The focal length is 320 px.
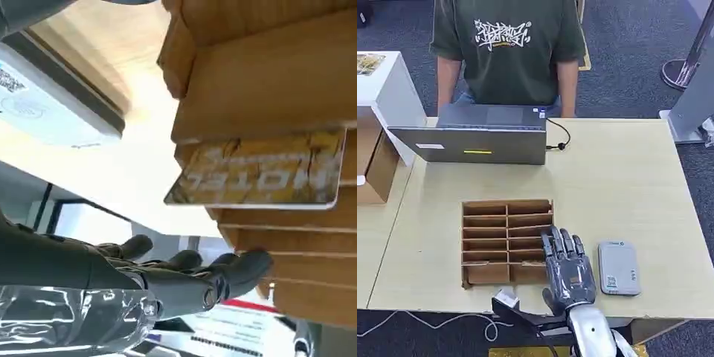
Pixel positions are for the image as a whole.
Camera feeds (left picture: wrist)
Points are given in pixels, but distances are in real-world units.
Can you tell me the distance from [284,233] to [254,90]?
0.087 metres

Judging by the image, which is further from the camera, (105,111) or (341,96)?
(105,111)

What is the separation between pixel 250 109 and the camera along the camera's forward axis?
0.403 ft

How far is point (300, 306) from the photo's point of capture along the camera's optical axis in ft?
0.678

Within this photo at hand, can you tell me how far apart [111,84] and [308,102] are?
18.3cm

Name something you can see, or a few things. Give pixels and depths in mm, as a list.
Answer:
- card [261, 178]: 99 mm

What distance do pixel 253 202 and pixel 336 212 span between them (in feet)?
0.237

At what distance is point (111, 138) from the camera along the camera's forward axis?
11.04 inches

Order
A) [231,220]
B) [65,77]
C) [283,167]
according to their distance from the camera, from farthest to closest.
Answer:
[65,77]
[231,220]
[283,167]

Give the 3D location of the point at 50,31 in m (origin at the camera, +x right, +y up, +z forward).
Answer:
(-0.085, 0.097, 0.216)

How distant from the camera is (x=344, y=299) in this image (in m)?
0.193

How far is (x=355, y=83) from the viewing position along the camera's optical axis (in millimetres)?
104

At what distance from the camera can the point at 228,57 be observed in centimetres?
14.4

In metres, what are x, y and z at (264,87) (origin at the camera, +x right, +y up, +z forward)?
(0.033, 0.035, 0.124)

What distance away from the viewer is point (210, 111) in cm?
13.3

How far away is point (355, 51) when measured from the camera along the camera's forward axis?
110 millimetres

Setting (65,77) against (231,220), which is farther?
(65,77)

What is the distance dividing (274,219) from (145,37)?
0.455ft
